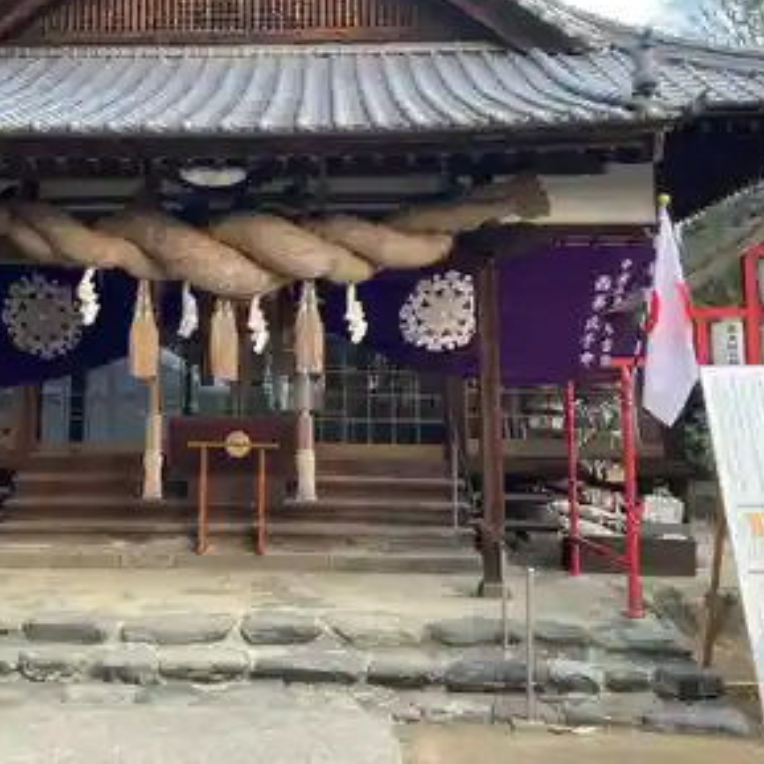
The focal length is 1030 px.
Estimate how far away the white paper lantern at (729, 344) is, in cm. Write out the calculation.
Endpoints: (727, 318), (727, 365)
True size ≈ 31.6 cm
Size in the image = 365 − 318 = 47 px
Distance from the camera = focal length × true size / size in the image = 1030 × 31.6 / 47 = 692.5 cm
